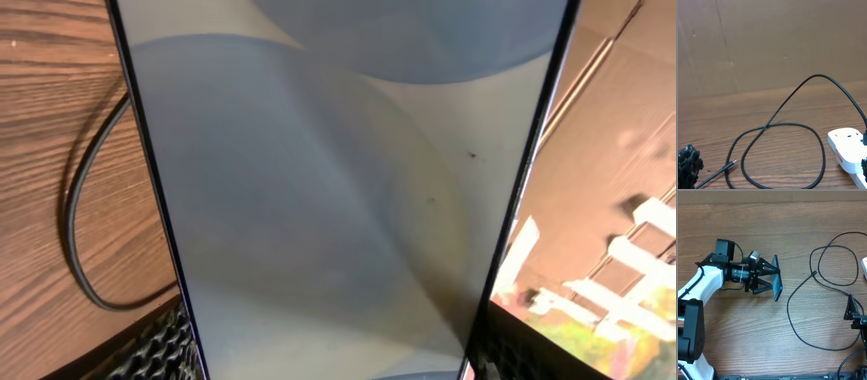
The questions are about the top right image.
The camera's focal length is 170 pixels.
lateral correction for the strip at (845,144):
right
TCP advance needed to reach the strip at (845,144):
6 in
